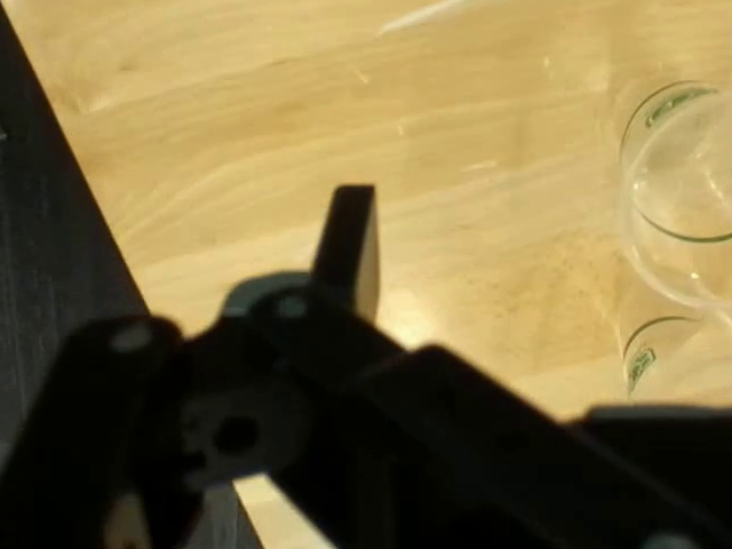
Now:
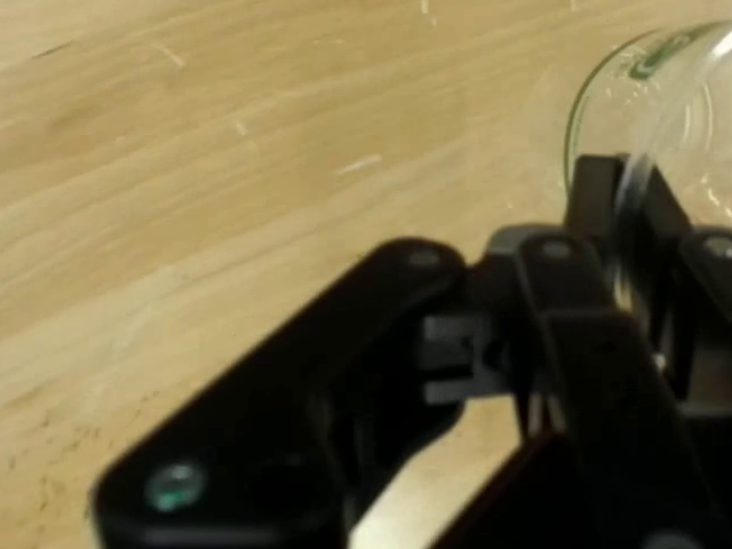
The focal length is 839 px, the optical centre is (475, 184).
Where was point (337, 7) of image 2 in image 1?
[482, 51]
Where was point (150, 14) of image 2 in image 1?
[348, 40]
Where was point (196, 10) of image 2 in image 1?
[380, 41]
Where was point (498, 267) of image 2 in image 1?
on the gripper
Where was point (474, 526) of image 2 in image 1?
on the gripper
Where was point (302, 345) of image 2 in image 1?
on the gripper
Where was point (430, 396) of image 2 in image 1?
on the gripper
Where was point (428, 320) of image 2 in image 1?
on the gripper
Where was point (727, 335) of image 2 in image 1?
on the gripper
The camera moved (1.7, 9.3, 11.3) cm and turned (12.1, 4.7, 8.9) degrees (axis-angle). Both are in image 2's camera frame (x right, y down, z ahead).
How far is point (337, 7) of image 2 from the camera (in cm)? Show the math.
Match in image 1: (482, 51)
Lens distortion: small
Without the rotation = (482, 51) rotated by (-12.1, -4.7, -8.9) degrees = (407, 234)
Disparity in y = 234 - 7 = 227 px
Pixels from centre = 234 - 184 = 50 px
Depth = (focal length · move down - pixels from centre · move ahead) / disparity = (839 · 9.3 - 50 · 11.3) / 227 = (7802.7 - 565) / 227 = 7237.7 / 227 = 31.9 cm
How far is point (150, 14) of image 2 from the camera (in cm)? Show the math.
Match in image 1: (348, 40)
Lens distortion: small
Without the rotation = (348, 40) rotated by (-12.1, -4.7, -8.9) degrees = (271, 244)
Disparity in y = 244 - 14 = 230 px
Pixels from centre = 244 - 184 = 60 px
Depth = (focal length · move down - pixels from centre · move ahead) / disparity = (839 · 9.3 - 60 · 11.3) / 230 = (7802.7 - 678) / 230 = 7124.7 / 230 = 31.0 cm
